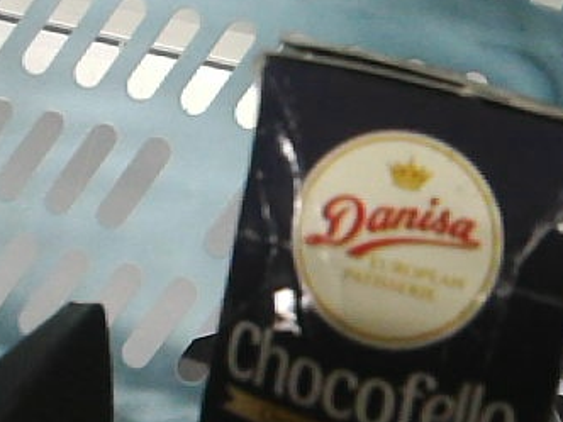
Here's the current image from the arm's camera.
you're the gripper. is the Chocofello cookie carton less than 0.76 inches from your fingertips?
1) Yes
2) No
2) No
